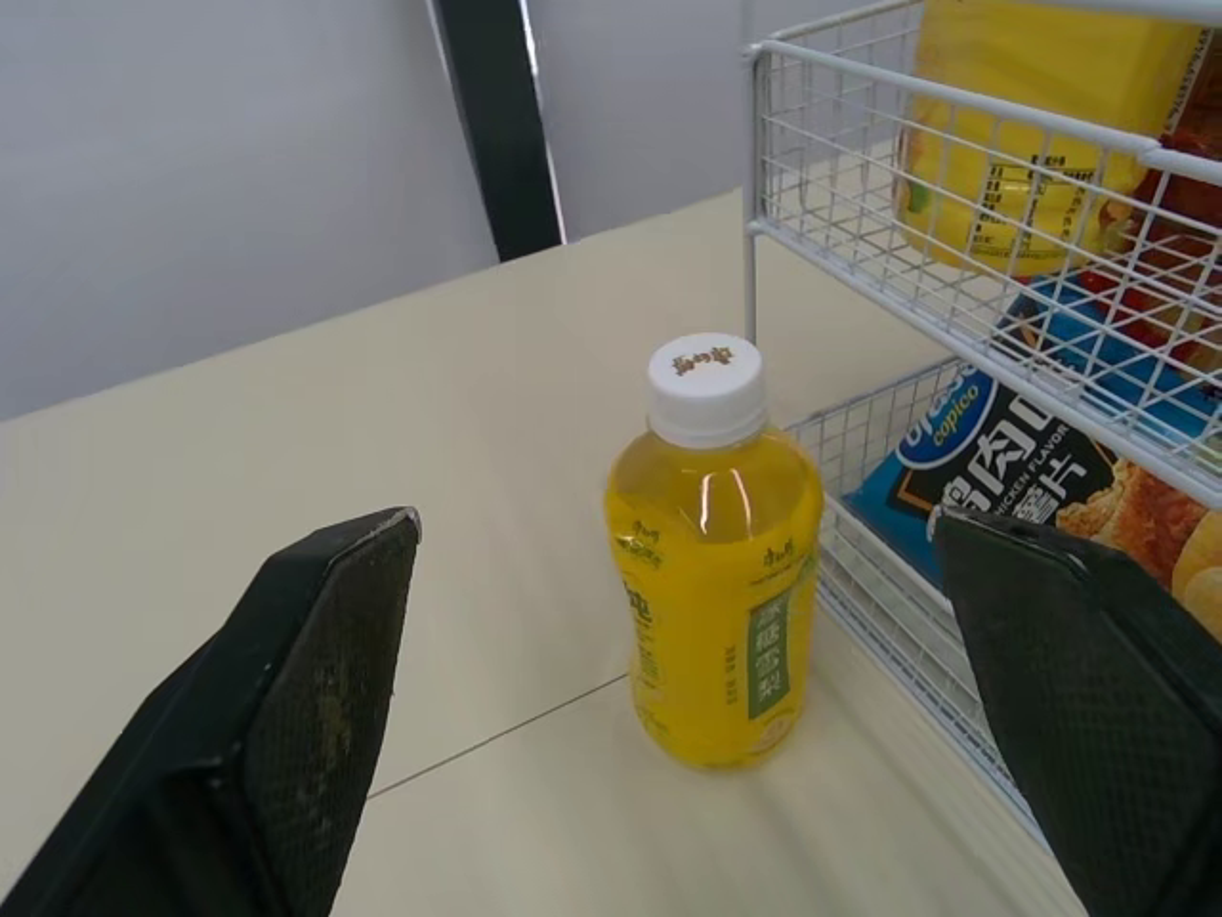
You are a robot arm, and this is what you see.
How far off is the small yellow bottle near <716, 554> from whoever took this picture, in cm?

about 19.4 cm

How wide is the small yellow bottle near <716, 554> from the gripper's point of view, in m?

about 0.057 m

